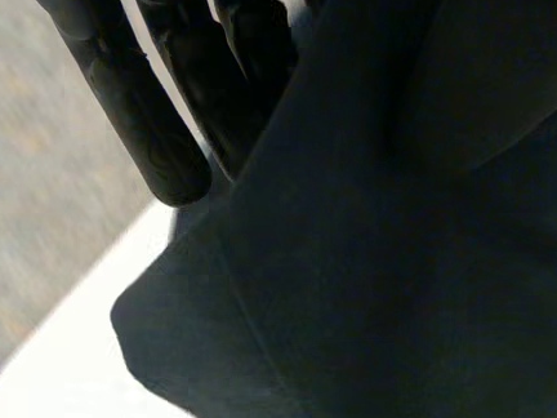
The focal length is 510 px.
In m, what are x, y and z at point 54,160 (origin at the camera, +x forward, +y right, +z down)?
(0.569, -0.244, -0.053)

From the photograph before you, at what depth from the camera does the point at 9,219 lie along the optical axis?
0.56m

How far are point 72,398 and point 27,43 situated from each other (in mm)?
358

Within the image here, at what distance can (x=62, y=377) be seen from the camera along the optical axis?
45.2 centimetres

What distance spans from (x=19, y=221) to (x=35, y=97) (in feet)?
0.44

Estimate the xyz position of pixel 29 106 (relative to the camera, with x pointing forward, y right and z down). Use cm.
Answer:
(54.8, -26.3, -10.9)

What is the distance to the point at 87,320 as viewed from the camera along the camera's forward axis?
0.50 metres

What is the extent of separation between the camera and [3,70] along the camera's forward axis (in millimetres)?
532

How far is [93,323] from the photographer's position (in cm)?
48.8

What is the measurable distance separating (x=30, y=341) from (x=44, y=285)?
0.06 meters

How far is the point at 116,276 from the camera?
532 millimetres

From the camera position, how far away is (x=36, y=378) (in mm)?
494

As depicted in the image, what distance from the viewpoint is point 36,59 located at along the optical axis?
1.778ft

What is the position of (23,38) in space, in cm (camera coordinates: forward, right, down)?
(53.4, -26.2, -17.7)

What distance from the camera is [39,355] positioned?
534 millimetres
